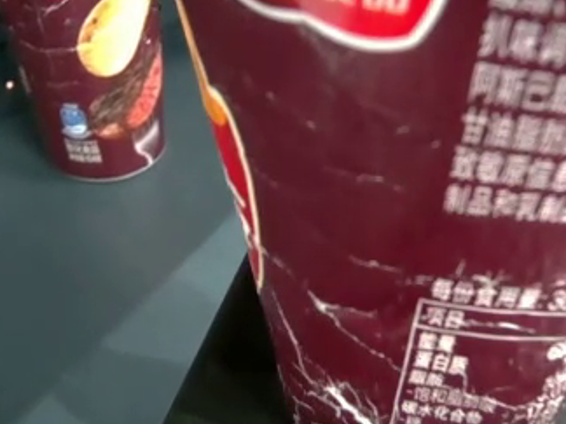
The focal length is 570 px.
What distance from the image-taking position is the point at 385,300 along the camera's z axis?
5.2cm

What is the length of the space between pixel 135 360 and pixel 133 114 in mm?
126

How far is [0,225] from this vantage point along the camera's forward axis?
0.983ft

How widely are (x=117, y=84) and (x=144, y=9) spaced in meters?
0.038

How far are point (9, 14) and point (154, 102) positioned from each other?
79 mm

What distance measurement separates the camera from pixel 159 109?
1.068 ft

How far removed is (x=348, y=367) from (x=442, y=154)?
0.091ft

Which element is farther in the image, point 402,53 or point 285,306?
point 285,306

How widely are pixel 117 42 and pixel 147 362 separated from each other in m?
0.147

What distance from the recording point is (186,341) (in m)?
0.264

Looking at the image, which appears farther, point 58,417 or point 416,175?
point 58,417

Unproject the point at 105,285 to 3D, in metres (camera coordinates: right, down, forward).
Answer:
(-0.084, 0.036, 0.283)

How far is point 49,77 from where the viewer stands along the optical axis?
0.276 m

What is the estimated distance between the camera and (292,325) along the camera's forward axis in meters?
0.060

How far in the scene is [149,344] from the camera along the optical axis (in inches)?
10.32

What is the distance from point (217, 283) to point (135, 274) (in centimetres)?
4.0

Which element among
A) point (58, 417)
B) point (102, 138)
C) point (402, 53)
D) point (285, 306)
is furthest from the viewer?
point (102, 138)

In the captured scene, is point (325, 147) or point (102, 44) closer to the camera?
point (325, 147)

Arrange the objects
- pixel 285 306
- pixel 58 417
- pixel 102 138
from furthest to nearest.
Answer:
pixel 102 138, pixel 58 417, pixel 285 306

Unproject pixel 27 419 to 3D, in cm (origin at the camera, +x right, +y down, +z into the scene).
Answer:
(-10.1, 8.3, 23.3)

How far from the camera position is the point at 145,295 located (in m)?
0.281

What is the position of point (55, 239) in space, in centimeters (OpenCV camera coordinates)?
(-11.3, 1.4, 29.8)

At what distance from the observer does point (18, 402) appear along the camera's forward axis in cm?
23.8
